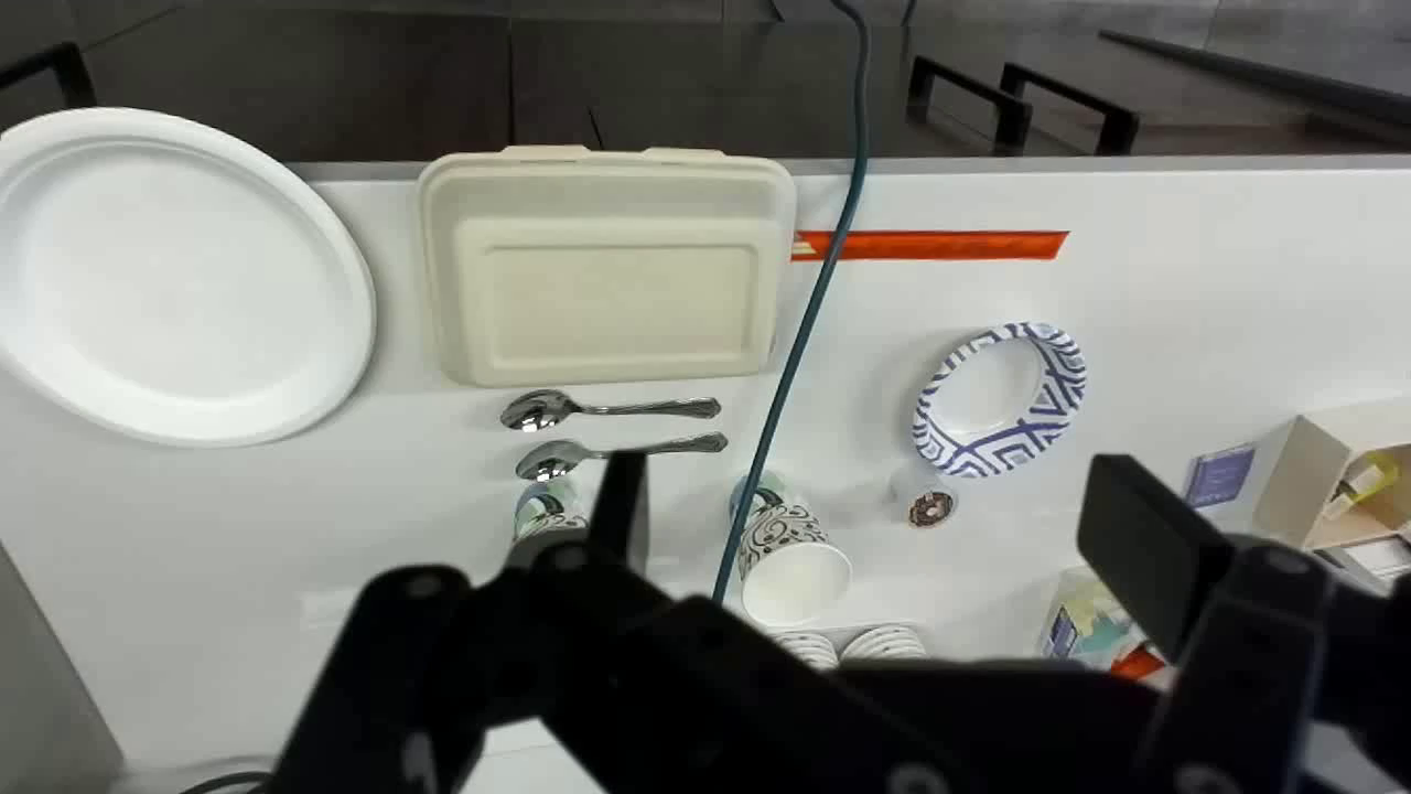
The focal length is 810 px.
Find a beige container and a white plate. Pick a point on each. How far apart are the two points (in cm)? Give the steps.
Beige container: at (612, 270), depth ~ 47.4 cm
White plate: at (183, 282), depth ~ 49.7 cm
Gap in the image plane ~ 26.6 cm
Depth gap = 49.7 - 47.4 = 2.3 cm
Straight-line distance = sqrt(gap in the image plane**2 + depth gap**2) = sqrt(26.6**2 + 2.3**2) = 26.7 cm
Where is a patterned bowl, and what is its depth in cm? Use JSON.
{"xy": [997, 398], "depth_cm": 68.4}
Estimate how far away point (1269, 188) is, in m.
0.621
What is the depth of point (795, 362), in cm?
56.9
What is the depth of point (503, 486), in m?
0.642
